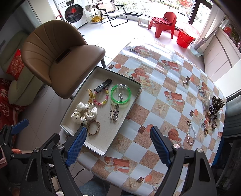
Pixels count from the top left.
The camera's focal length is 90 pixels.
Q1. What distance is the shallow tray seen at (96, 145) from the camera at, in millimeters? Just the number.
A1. 314

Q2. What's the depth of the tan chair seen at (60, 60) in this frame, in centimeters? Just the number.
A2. 62.1

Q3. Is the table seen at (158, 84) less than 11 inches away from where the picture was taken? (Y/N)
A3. N

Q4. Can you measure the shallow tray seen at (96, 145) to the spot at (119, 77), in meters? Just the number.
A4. 0.278

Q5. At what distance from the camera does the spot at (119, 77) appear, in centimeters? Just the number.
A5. 36.5

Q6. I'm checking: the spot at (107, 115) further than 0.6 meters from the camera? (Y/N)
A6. N

